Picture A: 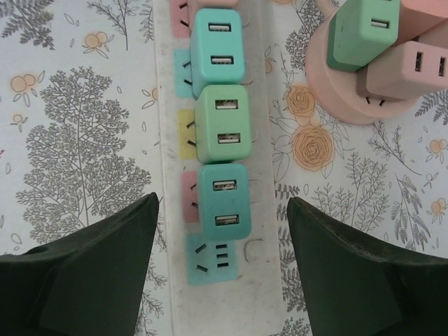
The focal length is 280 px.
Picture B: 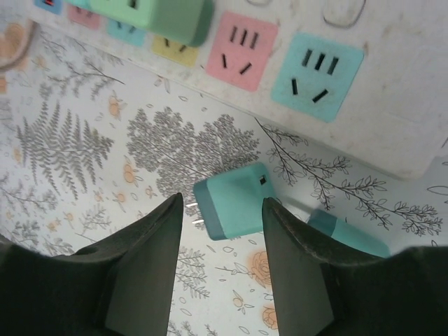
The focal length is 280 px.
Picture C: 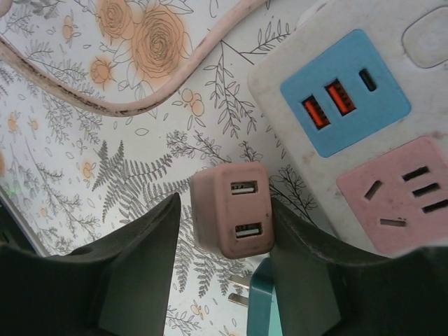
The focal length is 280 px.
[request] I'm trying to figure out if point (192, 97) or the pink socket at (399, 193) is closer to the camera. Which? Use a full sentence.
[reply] Comparing how far point (192, 97) and the pink socket at (399, 193) are from the camera, the nearer is the pink socket at (399, 193).
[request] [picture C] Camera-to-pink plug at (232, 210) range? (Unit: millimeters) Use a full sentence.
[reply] Relative to the camera, the pink plug at (232, 210) sits at a depth of 115 mm.
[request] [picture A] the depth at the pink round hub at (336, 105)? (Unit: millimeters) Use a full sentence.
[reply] The pink round hub at (336, 105) lies at roughly 224 mm from the camera.
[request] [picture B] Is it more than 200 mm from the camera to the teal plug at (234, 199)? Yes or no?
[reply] No
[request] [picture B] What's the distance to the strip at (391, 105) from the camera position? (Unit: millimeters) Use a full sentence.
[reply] Seen from the camera, the strip at (391, 105) lies at a depth of 118 mm.
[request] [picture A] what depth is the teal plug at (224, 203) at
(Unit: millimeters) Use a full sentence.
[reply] In camera coordinates, the teal plug at (224, 203) has a depth of 141 mm.
